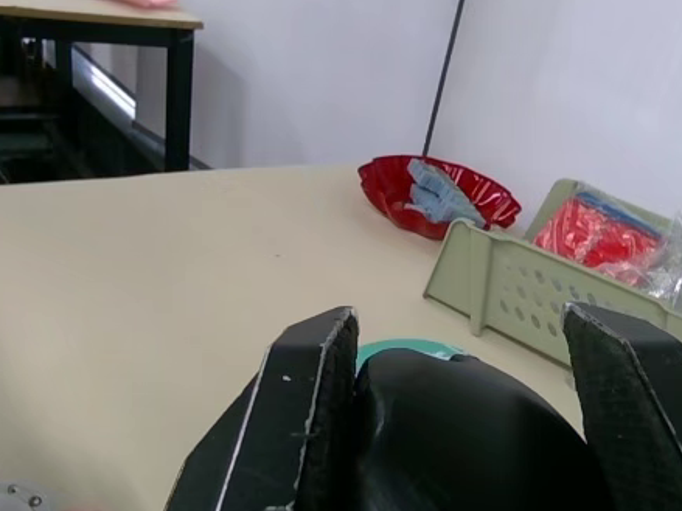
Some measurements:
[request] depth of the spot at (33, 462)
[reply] 411 millimeters.
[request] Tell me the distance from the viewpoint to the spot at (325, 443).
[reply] 67 millimeters.
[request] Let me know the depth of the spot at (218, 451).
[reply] 63 millimeters.
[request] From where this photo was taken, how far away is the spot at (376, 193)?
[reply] 837 millimeters.
